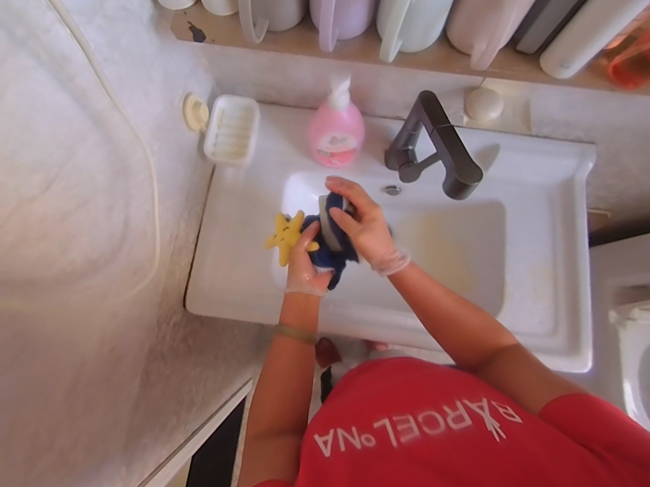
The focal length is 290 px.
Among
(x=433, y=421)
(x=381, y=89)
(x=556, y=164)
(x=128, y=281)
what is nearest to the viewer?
(x=433, y=421)

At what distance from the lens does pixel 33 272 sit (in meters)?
0.28

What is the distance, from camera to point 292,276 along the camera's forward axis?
433 mm

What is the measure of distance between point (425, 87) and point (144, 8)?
44.7cm

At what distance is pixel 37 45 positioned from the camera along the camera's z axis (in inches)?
10.09

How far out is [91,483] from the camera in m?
0.40

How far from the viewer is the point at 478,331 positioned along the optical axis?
370 millimetres

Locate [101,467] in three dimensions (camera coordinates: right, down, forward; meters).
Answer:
(-0.319, 0.320, 0.413)

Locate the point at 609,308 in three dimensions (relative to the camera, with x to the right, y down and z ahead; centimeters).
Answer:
(94.6, 21.7, 96.2)

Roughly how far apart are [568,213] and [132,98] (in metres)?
0.81

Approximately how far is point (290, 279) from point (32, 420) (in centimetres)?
31.1

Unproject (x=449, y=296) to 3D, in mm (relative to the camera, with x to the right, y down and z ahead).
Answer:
(165, 71, 383)

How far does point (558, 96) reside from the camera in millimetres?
529

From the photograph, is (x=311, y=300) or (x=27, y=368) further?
(x=311, y=300)

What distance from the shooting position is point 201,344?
2.300ft

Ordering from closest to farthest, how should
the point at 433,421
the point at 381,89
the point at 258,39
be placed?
the point at 433,421 < the point at 258,39 < the point at 381,89

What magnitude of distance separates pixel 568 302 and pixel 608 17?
0.50 metres

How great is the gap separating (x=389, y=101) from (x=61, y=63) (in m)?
0.50

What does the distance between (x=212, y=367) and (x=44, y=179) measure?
2.216 feet

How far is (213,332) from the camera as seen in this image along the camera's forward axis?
30.32 inches

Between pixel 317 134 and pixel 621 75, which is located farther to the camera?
pixel 317 134

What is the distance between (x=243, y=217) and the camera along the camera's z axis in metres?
0.63
